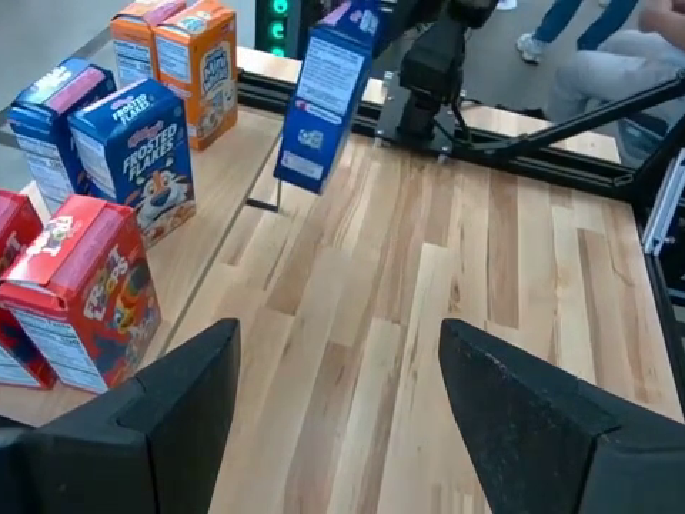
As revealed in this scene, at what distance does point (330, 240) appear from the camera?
0.630 meters

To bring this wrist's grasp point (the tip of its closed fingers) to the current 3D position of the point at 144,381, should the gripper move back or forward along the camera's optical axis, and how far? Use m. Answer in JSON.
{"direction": "back", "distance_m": 0.040}

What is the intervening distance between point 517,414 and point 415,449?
0.431 meters

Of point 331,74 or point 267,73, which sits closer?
point 331,74

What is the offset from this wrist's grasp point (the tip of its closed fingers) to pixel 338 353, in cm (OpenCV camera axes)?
(-0.6, 8.9, 41.4)

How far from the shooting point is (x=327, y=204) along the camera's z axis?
672 millimetres

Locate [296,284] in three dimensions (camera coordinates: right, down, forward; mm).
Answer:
(-59, 35, 574)

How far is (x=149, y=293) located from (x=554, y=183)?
0.689 m

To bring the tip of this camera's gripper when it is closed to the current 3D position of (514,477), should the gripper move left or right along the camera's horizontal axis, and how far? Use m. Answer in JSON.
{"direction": "right", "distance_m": 0.028}

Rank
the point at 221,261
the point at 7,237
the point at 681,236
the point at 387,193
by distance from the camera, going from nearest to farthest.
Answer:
the point at 7,237
the point at 221,261
the point at 387,193
the point at 681,236

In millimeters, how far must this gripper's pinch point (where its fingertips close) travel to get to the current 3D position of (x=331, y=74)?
244

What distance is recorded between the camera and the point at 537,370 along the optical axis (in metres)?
0.081

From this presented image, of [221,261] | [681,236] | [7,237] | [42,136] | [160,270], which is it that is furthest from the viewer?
[681,236]

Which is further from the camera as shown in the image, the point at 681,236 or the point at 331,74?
the point at 681,236

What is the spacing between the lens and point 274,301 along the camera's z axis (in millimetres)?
553

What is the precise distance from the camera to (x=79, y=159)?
1.093 ft

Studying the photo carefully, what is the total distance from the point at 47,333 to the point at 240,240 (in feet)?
1.217

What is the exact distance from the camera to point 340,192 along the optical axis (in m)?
0.694

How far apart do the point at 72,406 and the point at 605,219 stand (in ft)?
2.495

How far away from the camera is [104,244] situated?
0.794 feet

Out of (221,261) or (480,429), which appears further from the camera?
(221,261)

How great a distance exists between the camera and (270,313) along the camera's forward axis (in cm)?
54.2

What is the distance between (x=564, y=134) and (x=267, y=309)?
516 mm

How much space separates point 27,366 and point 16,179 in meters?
1.856

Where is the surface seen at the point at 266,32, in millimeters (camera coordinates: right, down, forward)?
(-368, -1073, 2183)

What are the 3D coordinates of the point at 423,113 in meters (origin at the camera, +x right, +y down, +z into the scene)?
(0.126, -0.228, 0.747)

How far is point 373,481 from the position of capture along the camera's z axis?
0.444m
